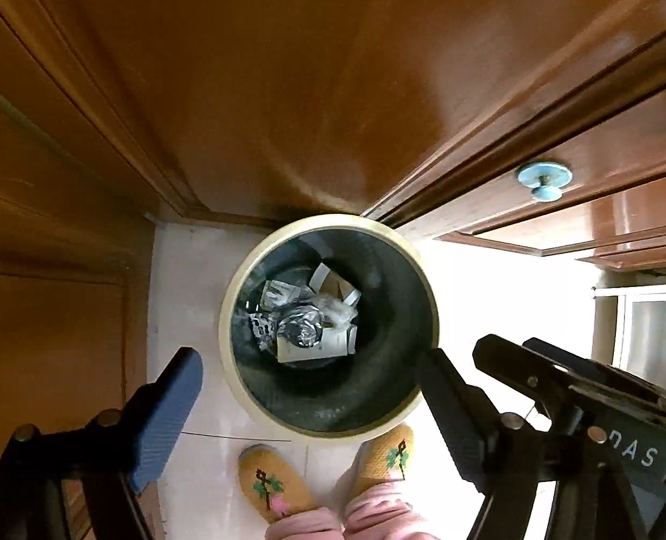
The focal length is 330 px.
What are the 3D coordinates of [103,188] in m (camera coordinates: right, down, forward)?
(-0.236, -0.085, 0.274)

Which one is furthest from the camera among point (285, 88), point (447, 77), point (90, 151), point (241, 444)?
point (241, 444)

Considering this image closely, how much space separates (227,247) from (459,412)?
472 mm

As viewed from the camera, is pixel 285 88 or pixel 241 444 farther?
pixel 241 444

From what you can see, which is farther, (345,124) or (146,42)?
(345,124)

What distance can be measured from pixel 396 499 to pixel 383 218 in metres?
0.47

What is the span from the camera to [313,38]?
0.337ft

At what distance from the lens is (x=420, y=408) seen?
568 mm

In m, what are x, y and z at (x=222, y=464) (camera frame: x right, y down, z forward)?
(-0.187, 0.346, 0.484)

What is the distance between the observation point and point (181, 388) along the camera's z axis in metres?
0.09

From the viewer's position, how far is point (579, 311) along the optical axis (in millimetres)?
701

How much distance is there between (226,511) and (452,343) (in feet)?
1.78

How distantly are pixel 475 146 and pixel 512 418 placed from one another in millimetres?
156

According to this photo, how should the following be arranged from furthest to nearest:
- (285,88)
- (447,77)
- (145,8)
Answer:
(285,88)
(447,77)
(145,8)

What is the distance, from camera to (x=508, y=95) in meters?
0.12

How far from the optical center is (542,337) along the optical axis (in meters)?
0.65

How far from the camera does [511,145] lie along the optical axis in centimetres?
15.9

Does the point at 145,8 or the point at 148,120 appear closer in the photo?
the point at 145,8

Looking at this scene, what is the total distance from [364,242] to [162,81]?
288mm

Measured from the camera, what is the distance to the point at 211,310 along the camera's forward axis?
49.2 cm

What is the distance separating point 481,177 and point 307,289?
0.36m

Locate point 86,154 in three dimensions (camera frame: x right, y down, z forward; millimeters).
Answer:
(-198, -95, 200)

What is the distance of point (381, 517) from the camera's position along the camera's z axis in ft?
1.39
